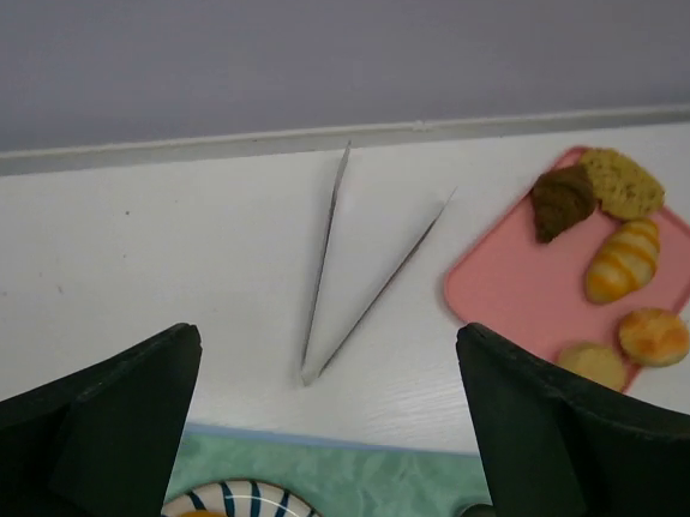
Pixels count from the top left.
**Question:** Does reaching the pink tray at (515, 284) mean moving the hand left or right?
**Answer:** Right

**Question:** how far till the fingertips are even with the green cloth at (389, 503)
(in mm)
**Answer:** 25 mm

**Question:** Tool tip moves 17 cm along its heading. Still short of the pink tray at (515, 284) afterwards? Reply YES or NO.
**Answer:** YES

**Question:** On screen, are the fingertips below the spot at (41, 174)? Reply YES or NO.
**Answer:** YES

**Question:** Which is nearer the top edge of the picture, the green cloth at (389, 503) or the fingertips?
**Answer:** The fingertips

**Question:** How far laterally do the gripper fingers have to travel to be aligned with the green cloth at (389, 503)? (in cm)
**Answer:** 4.4 cm to the right

